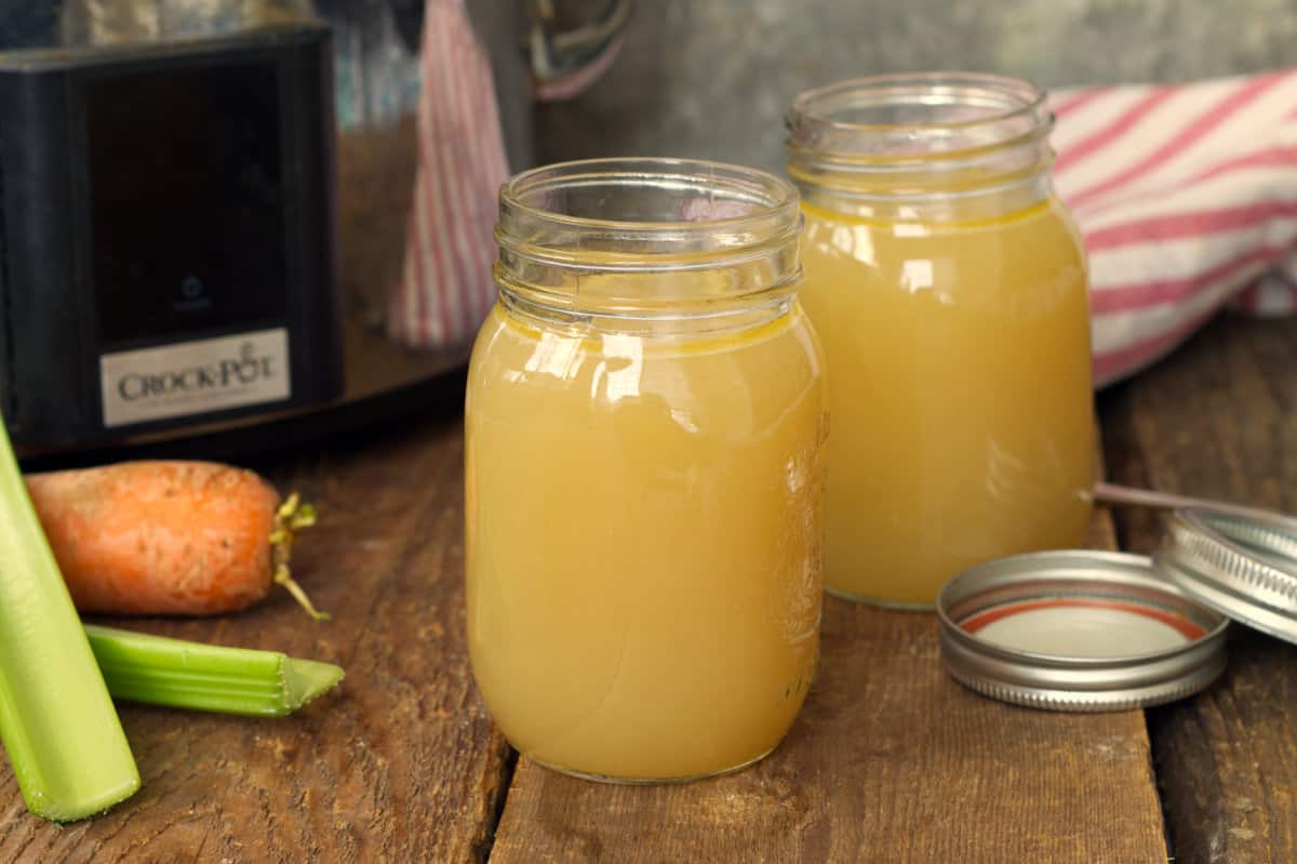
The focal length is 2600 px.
How far back from the lens is the metal canning lid near (1077,634)?
0.670m
Does the glass mason jar filled with stock near (647,472) measure wider than 0.17m across? True or false?
False
Camera-wise, the jar neck near (647,246) or the carrot near (169,536), which is closer?
The jar neck
Jaw opening for the carrot near (169,536)?
0.041m
